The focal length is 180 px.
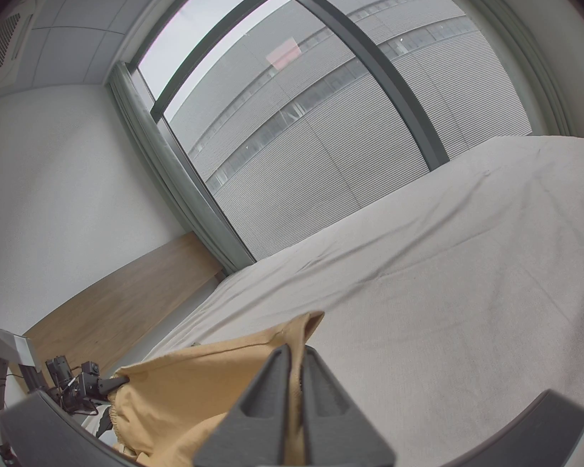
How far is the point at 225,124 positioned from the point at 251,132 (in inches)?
8.98

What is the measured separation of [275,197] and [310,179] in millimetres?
257

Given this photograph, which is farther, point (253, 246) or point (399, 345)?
point (253, 246)

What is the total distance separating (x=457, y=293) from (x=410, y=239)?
0.672 feet

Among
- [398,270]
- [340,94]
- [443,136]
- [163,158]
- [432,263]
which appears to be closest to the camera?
[432,263]

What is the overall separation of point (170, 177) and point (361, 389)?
154.6 centimetres

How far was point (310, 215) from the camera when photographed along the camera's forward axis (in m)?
1.177

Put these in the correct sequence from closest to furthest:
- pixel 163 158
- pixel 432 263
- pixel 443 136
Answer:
pixel 432 263, pixel 443 136, pixel 163 158

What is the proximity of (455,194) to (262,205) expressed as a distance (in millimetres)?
1076

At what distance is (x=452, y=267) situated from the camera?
8.66 inches

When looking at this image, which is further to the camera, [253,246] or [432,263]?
[253,246]

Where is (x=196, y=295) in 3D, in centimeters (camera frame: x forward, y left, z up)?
(118.4, 68.8, -43.7)

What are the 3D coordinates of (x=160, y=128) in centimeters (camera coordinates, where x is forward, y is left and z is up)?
(123.2, 108.9, 89.4)

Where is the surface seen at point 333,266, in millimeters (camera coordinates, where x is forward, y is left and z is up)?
(488, -114, -87)

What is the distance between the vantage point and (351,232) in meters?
0.663

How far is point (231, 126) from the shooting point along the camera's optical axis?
3.822ft

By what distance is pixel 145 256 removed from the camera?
97.4 cm

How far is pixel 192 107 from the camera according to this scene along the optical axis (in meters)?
1.197

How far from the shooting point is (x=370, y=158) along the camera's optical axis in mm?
980

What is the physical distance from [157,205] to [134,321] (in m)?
0.913

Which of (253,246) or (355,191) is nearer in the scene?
(355,191)

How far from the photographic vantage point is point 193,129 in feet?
4.127

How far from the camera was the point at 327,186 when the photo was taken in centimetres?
109.7
